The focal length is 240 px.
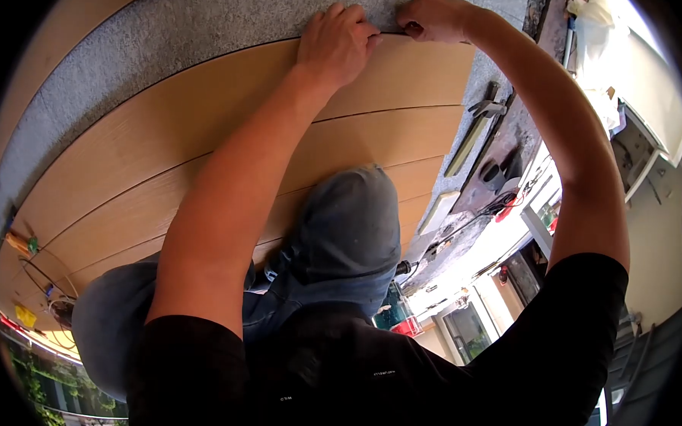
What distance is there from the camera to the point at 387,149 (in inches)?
18.81

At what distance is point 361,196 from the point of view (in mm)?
405

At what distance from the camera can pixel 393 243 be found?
446 mm

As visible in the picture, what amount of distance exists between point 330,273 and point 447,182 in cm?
52.8

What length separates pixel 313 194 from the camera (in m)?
0.464

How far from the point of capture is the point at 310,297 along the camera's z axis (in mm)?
386

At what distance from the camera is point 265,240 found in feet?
1.899

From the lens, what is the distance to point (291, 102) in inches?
8.69

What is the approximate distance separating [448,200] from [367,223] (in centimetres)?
51.3

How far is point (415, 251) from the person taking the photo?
1.132 m

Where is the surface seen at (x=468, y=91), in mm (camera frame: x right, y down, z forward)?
(306, -297, 451)

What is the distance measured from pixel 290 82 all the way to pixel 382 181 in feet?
0.792

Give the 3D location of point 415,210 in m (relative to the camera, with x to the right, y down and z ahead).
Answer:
(0.250, -0.010, 0.769)

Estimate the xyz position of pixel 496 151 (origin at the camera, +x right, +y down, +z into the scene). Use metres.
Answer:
(0.617, -0.249, 0.767)

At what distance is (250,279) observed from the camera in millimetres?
494
